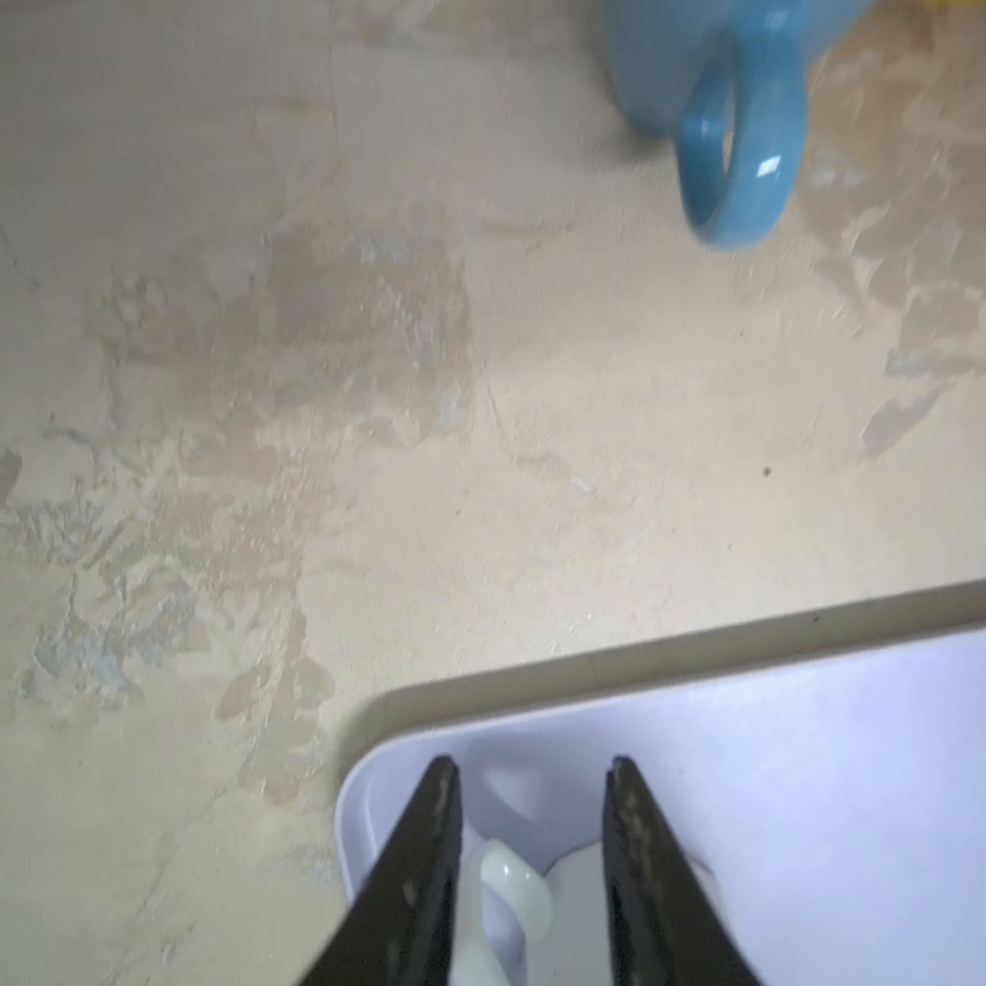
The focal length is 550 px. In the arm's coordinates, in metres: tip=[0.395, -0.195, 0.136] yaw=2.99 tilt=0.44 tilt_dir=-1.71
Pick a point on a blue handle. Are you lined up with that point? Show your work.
Blue handle: pixel (747, 97)
Where the gripper would land: (545, 611)
Gap right in the picture ≈ 0.043 m
Gap up in the picture ≈ 0.124 m
Picture right, in the arm's axes = (cos(yaw), sin(yaw)) = (cos(2.99), sin(2.99)) = (-0.989, 0.151)
Picture up, in the arm's axes = (-sin(yaw), cos(yaw)) = (-0.151, -0.989)
Move = gap right × picture right + gap up × picture up = 0.043 × (-0.989, 0.151) + 0.124 × (-0.151, -0.989) = (-0.061, -0.116) m
Goal = tip + move = (0.395, -0.195) + (-0.061, -0.116) = (0.334, -0.311) m
Distance to move = √((-0.061)² + (-0.116)²) = 0.131 m
Lined up (within 0.02 m)? 0.131 ≥ 0.02, so no
